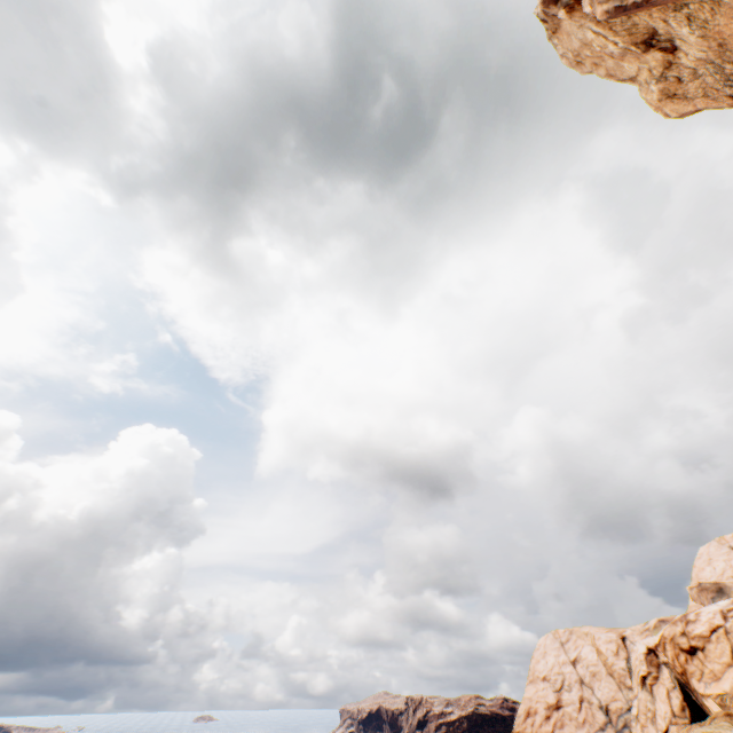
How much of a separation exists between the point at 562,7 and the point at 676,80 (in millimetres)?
5690

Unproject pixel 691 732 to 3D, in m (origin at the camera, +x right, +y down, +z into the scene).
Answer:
(32.70, 36.85, 36.91)

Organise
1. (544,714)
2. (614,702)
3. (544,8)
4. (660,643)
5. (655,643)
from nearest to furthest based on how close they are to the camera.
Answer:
(544,8), (660,643), (655,643), (614,702), (544,714)

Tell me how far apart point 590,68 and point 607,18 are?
14.9 meters

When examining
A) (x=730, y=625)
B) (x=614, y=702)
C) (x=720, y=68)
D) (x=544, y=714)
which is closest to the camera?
(x=720, y=68)

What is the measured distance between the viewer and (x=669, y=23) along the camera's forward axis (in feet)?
43.2

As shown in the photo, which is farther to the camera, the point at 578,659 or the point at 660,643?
the point at 578,659

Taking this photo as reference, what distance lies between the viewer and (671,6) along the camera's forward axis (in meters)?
12.5

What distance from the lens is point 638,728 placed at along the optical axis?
5338cm

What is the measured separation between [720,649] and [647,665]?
13.4 meters

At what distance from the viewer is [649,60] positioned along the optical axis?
15.4 m

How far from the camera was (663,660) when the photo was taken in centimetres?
5575

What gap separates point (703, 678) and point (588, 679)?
3311cm

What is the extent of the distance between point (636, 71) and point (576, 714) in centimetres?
9930

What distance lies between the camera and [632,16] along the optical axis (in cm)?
1397

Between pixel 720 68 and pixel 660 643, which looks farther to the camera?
pixel 660 643

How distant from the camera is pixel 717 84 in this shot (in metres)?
13.9

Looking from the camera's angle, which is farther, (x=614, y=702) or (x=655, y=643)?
(x=614, y=702)

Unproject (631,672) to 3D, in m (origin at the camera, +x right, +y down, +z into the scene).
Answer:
(47.07, 54.39, 65.06)

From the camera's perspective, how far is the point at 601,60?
701 inches

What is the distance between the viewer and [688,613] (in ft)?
168

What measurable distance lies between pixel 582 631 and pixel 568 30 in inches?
4043

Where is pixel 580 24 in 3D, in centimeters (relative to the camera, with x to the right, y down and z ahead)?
(923, -1477, 1584)
